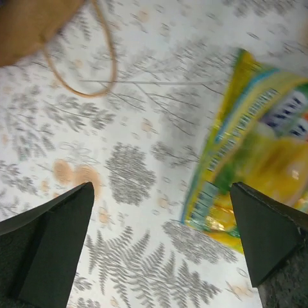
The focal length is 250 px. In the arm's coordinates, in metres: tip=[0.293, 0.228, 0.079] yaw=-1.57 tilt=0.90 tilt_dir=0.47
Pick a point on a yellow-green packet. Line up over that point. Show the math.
Yellow-green packet: pixel (276, 147)
Spot straight below the gripper: (193, 175)
Offset right in the image ≈ 0.057 m
Offset up in the image ≈ 0.023 m
Image right, in the arm's axes = (cos(yaw), sin(yaw)) = (cos(-1.57), sin(-1.57)) = (0.001, -1.000)
Image up, in the arm's axes = (-sin(yaw), cos(yaw)) = (1.000, 0.001)
Move = offset right × image right + offset up × image up = 0.057 × (0.001, -1.000) + 0.023 × (1.000, 0.001) = (0.023, -0.057) m
New position = tip + move = (0.293, 0.228) + (0.023, -0.057) = (0.316, 0.171) m
Length of the move = √(0.023² + (-0.057)²) = 0.061 m
Lined up before moving (within 0.02 m)? 0.061 ≥ 0.02, so no
